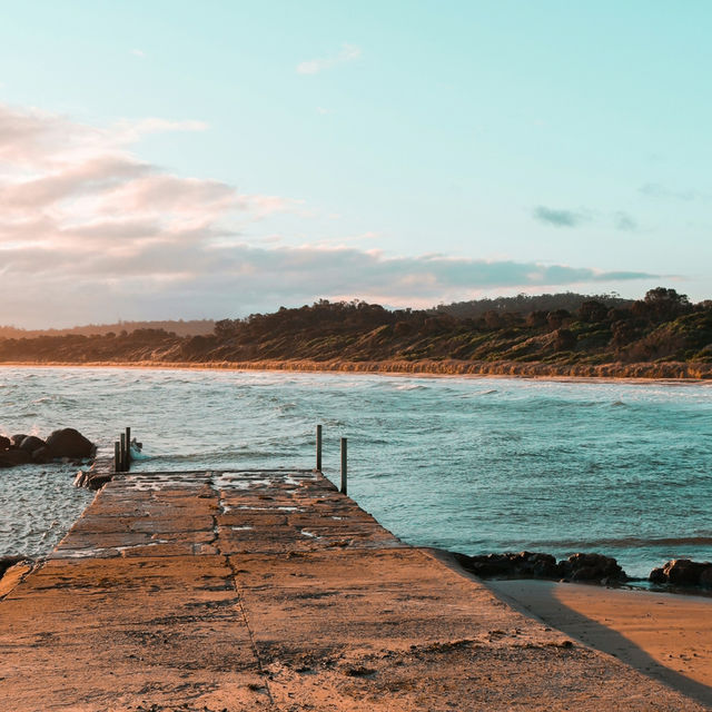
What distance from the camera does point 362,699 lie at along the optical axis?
4.49m

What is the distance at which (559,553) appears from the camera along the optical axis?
11.9 meters

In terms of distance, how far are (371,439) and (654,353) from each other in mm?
35733

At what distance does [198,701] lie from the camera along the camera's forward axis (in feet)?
14.5

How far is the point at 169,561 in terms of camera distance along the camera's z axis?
26.6 feet

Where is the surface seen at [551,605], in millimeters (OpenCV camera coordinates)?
(1966, 2515, 8742)

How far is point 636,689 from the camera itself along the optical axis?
4.63 metres

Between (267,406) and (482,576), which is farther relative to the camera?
(267,406)

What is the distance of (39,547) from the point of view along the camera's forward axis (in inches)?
489

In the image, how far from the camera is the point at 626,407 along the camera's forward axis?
32.5m

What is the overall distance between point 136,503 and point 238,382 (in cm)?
4452

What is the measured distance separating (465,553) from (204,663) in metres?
7.26

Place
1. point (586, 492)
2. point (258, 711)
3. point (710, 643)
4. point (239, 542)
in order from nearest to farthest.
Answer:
point (258, 711) < point (710, 643) < point (239, 542) < point (586, 492)

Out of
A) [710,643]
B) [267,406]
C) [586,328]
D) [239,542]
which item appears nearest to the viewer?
[710,643]

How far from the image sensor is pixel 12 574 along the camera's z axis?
836 centimetres

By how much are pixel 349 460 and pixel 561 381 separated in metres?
29.2

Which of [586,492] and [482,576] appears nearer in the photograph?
[482,576]

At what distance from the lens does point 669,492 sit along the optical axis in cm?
1706

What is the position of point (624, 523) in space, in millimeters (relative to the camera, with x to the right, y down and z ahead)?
(4391, 2736, 14188)

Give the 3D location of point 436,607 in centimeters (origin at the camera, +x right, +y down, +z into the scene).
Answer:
(59, 185, 638)

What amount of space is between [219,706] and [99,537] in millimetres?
5369

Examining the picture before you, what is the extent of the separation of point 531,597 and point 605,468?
11637 mm

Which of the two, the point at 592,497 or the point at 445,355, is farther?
the point at 445,355
